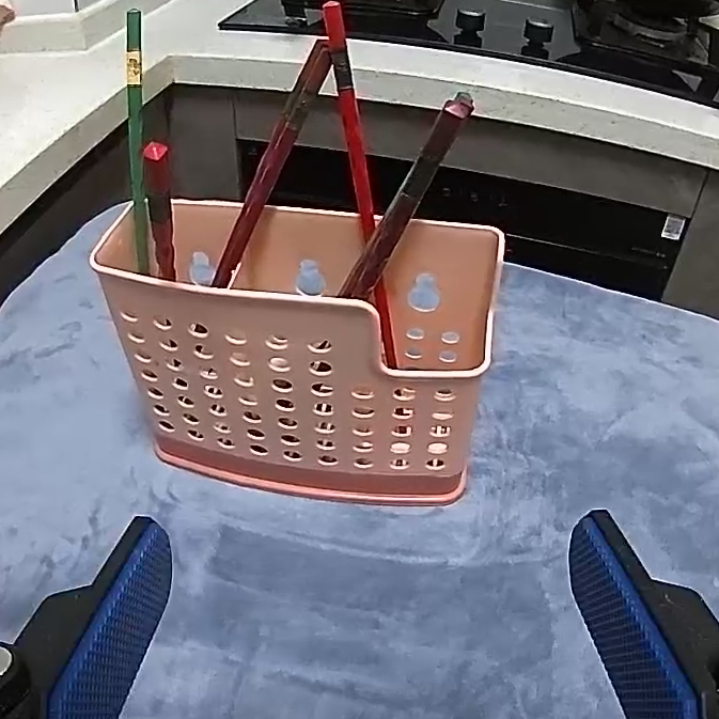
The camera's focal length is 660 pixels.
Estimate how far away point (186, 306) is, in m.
0.28
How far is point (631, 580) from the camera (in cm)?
9.1
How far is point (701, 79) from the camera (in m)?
0.78
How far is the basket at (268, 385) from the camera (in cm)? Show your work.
Physical span ≈ 17.8 cm
Edges: (119, 334), (485, 370)
Span in pixels = sqrt((485 - 119)^2 + (370 - 334)^2) = 368 px
Distance from the camera = focal length * physical span / span in pixels = 660 * 17.8 / 368 = 31.9 cm
